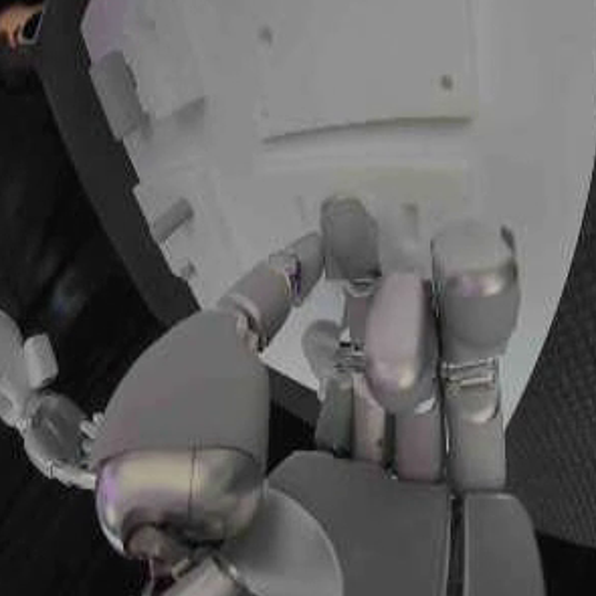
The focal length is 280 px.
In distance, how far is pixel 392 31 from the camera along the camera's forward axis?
0.080 metres

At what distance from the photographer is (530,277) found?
0.103m

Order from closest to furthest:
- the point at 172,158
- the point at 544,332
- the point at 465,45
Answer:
1. the point at 465,45
2. the point at 544,332
3. the point at 172,158

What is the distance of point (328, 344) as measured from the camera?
8.36 inches

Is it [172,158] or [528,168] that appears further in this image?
[172,158]

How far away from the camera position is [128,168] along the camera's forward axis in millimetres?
292

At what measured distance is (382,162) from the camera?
0.380 feet

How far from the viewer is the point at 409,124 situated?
10.3 cm

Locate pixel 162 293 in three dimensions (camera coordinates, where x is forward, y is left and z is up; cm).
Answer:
(49.8, 26.3, 0.7)

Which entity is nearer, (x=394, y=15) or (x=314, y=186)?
(x=394, y=15)

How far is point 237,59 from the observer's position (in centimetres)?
12.8

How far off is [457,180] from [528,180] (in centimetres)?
3.1

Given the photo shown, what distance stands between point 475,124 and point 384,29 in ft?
0.151

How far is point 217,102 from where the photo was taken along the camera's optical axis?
0.154 metres

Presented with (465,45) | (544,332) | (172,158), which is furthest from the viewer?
(172,158)

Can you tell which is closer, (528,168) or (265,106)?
(528,168)

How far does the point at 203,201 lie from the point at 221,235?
28 mm

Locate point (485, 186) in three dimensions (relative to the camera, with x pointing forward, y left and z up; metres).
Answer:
(0.097, -0.080, 0.038)

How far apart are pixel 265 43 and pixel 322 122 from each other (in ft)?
0.140

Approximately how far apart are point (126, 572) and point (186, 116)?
3.319 ft

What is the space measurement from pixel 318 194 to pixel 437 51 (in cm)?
8.3

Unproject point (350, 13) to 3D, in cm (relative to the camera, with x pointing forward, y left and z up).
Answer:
(8.3, -2.0, 8.9)

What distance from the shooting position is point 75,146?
1.246ft
